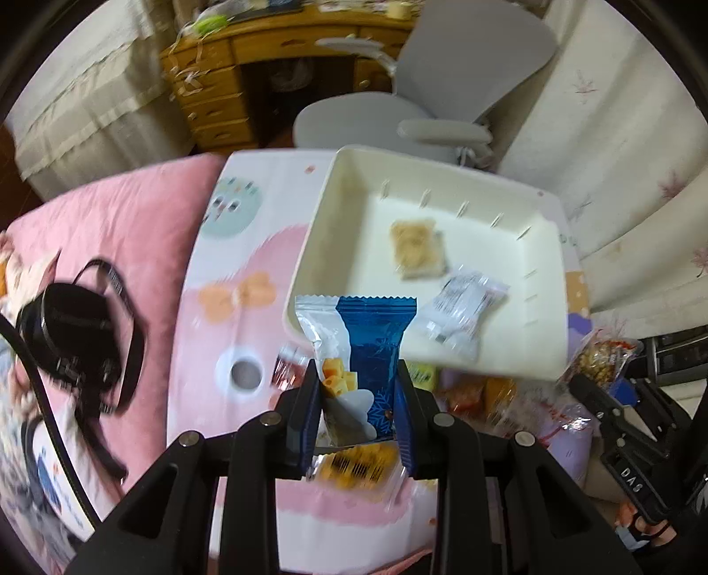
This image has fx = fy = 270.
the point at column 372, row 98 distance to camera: 74.9cm
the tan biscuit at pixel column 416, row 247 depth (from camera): 33.1cm
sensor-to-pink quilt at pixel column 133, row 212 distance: 50.3cm
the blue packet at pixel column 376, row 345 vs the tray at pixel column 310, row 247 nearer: the blue packet
